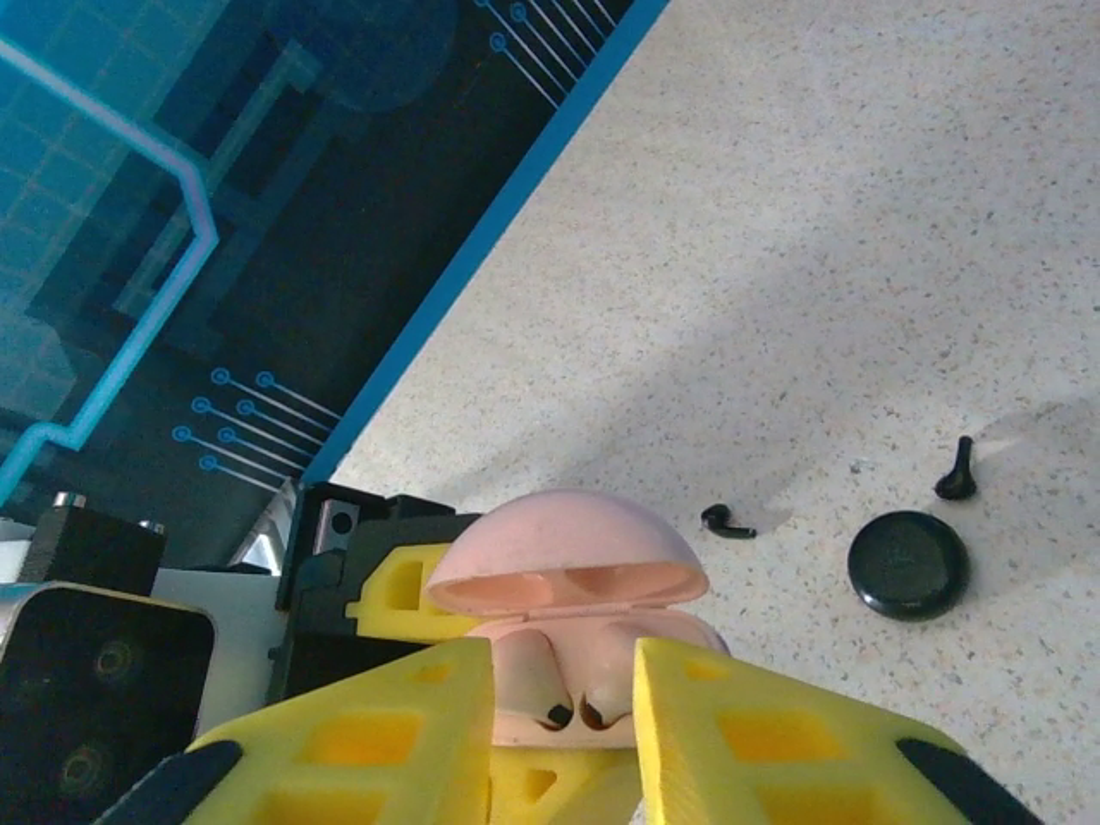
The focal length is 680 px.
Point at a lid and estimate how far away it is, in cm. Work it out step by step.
Location: (556, 549)
Endpoints: (443, 558), (685, 542)
Size in the image = √((685 - 443)² + (558 - 542)²) = 243 px
True size ≈ 4.0 cm
Depth = focal length × true size / size in the image = 680 × 4.0 / 243 = 11.2 cm
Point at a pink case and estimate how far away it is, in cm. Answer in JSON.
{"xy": [581, 571], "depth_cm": 10.7}
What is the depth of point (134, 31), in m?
0.55
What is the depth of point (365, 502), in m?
0.19
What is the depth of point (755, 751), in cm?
7.1
